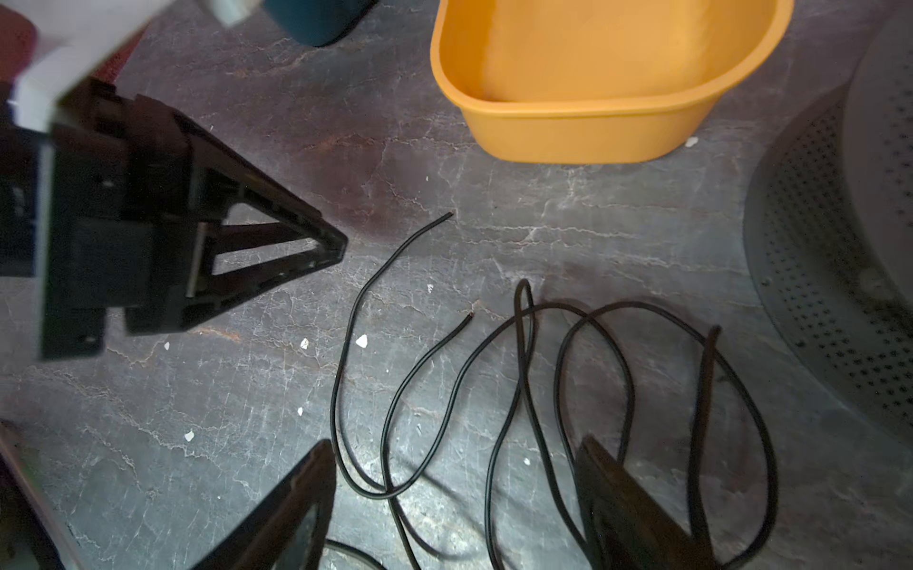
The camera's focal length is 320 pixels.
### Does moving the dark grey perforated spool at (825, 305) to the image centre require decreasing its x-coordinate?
yes

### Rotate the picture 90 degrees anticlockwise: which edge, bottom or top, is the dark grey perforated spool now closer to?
top

